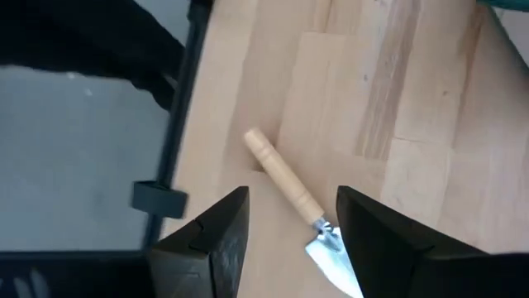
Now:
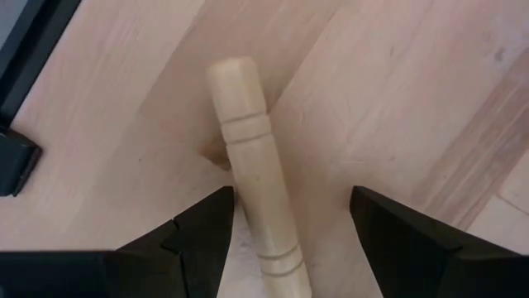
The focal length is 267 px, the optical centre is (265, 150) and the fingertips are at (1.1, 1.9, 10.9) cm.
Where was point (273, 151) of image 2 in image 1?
[279, 158]
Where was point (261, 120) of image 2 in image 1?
[268, 148]
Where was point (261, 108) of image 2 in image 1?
[267, 144]
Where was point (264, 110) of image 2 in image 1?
[269, 144]
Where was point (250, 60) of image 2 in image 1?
[256, 128]
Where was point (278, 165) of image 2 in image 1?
[285, 165]
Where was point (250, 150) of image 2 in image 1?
[269, 162]
